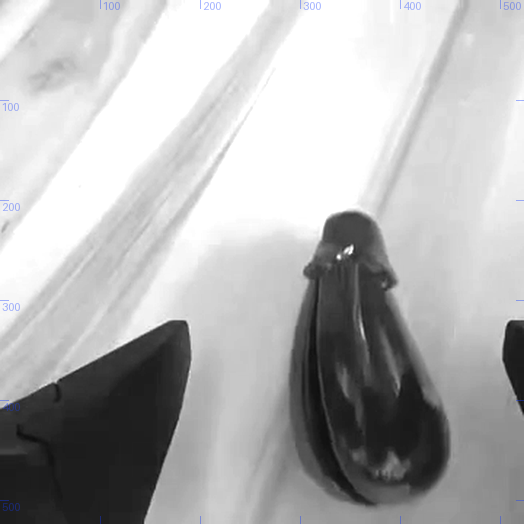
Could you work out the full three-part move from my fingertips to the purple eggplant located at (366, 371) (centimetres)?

right by 0.0 cm, down by 0.3 cm and back by 0.7 cm

